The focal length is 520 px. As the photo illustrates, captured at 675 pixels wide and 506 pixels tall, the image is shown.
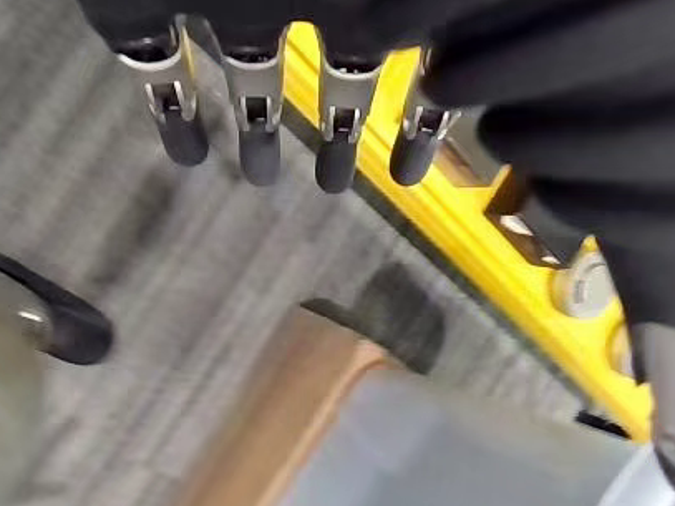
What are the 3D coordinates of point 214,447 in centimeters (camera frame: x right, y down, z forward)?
(-15.7, 24.8, 62.7)

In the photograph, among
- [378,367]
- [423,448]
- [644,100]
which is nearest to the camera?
[644,100]

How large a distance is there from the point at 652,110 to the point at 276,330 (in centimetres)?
62.9

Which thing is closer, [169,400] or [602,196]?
[602,196]

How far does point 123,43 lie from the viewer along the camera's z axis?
10.6cm

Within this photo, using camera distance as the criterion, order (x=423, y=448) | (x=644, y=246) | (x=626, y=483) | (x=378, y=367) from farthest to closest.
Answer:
(x=378, y=367)
(x=423, y=448)
(x=626, y=483)
(x=644, y=246)

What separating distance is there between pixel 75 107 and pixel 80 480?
0.44 metres

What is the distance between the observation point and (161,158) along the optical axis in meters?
0.60

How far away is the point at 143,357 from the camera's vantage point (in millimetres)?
614

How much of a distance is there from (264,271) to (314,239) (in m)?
0.08

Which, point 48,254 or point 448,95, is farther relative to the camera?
point 48,254

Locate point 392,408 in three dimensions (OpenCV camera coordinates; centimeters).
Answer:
(5.0, 14.3, 46.6)

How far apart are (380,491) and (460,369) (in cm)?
48.1

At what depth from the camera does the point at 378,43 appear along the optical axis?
0.247 feet

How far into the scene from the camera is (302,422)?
1.746ft

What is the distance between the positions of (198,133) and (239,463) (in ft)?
1.64

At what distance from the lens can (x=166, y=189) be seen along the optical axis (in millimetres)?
607

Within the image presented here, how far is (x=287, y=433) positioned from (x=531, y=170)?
0.50m

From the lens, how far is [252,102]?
149 mm

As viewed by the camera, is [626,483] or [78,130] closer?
[626,483]

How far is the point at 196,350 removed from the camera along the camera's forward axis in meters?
0.64

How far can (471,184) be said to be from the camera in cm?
49.4

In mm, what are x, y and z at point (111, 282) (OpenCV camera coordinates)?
(-264, 35, 588)
